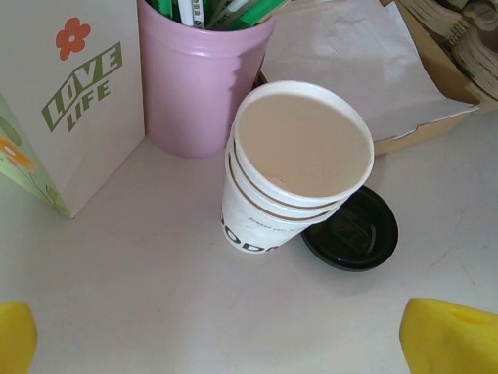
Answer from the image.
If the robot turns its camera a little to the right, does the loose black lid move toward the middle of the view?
yes
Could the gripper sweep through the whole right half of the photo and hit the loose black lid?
yes
